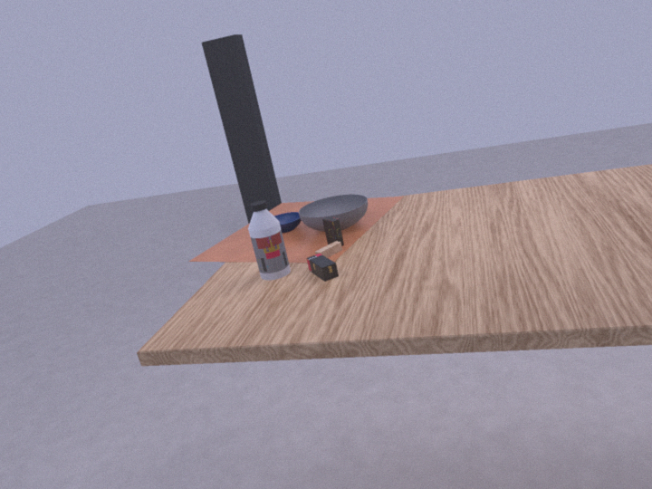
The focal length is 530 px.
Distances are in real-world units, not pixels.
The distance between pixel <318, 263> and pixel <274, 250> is 9.4 centimeters.
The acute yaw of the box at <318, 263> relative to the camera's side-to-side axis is 65 degrees.
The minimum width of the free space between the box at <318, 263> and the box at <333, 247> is 3.0 centimeters.
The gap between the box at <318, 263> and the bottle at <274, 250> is 4.2 centimeters.
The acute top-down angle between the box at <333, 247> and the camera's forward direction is 53 degrees.
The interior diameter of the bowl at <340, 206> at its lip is 16.5 centimeters.
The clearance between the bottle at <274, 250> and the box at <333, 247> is 6.0 centimeters.
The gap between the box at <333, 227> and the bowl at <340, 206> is 2.4 centimeters.
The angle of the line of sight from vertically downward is 71 degrees.
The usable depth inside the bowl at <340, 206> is 5.4 centimeters.
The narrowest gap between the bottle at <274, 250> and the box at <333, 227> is 12.0 centimeters.
